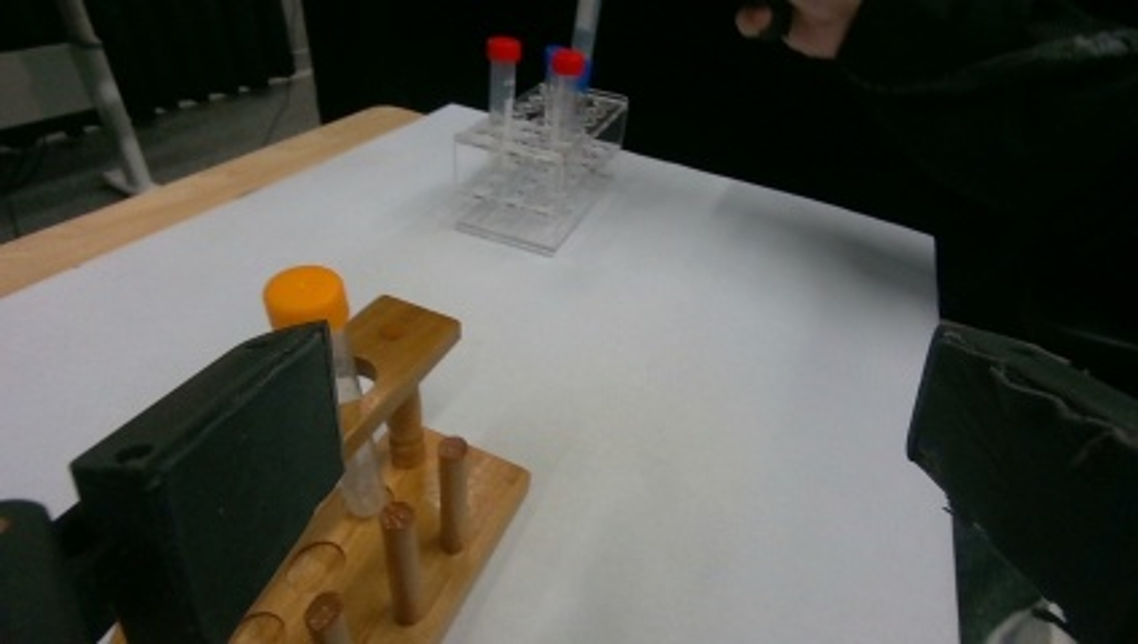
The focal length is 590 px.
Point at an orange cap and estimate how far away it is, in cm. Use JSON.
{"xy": [307, 299], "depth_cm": 15.4}
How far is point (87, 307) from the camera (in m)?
0.328
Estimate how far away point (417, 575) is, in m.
0.182
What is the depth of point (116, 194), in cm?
162.0
